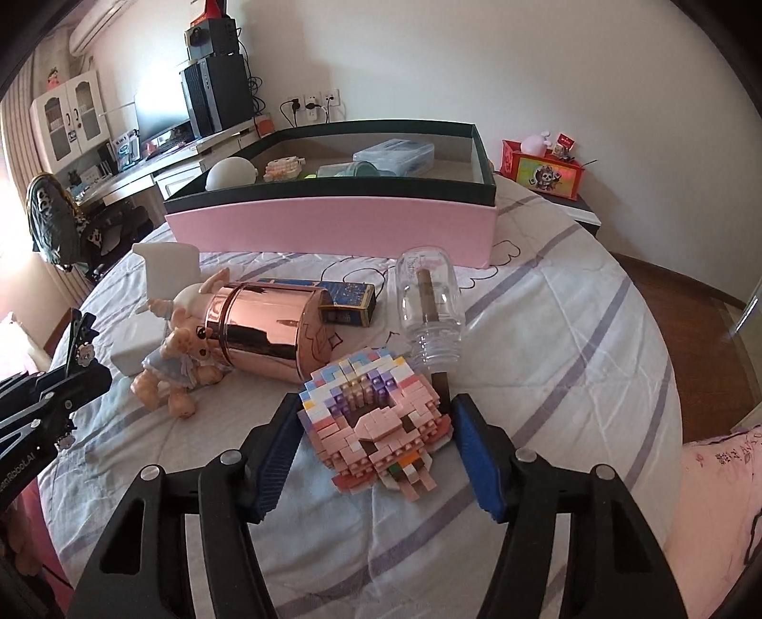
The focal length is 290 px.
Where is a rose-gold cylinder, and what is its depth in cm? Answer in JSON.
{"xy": [265, 329], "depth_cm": 11.6}
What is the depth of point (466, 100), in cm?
93.2
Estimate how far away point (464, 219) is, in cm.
16.3
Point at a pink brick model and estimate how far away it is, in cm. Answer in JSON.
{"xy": [371, 420], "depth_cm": 9.9}
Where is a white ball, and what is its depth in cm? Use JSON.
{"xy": [228, 173], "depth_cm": 20.7}
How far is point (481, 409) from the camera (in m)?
0.120
